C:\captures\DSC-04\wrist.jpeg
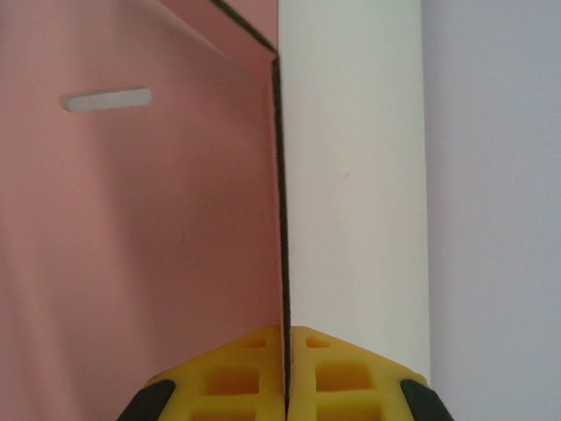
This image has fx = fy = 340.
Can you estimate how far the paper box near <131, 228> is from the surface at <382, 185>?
Estimated: 23.2cm.
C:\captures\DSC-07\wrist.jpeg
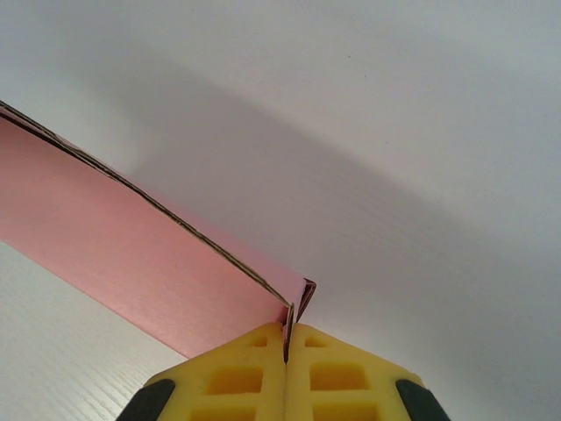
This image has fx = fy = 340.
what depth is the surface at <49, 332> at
Roughly 21.5cm.
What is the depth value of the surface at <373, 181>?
Its depth is about 22.5cm.
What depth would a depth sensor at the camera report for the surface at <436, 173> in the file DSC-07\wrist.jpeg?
The surface at <436, 173> in the file DSC-07\wrist.jpeg sits about 22.2cm away.
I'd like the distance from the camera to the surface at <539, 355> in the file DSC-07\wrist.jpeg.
I'd say 18.5cm.
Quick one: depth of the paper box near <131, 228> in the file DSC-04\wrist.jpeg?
15.9cm or so.
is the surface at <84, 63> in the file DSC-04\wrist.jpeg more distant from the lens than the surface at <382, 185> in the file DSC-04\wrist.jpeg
no
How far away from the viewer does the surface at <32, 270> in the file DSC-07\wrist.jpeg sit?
22.9cm, roughly.
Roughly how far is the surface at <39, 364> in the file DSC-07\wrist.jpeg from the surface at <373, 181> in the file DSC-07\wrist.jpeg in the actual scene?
Around 24.0cm.
